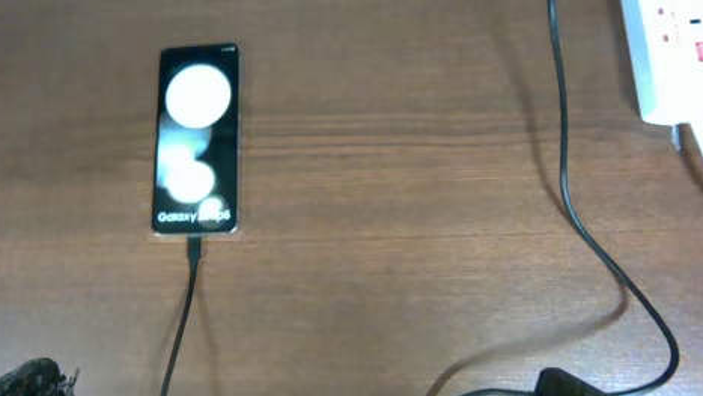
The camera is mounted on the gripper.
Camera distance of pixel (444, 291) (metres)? around 0.375 m
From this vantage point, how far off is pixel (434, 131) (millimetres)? around 405 mm
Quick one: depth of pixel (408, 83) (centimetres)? around 41.5 cm
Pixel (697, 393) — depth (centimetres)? around 36.0 cm
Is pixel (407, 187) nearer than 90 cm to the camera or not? yes
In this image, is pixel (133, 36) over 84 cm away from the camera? no
